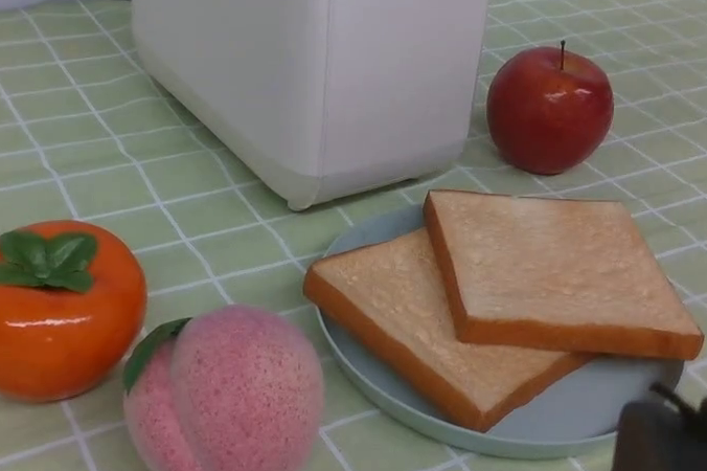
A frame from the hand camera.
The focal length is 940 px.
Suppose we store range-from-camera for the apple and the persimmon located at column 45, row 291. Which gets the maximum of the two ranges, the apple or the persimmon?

the apple

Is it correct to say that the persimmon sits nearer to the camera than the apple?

yes

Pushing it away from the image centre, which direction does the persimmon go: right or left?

left

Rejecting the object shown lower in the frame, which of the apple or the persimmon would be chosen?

the apple

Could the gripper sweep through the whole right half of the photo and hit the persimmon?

no

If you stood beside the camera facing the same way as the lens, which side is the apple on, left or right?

right

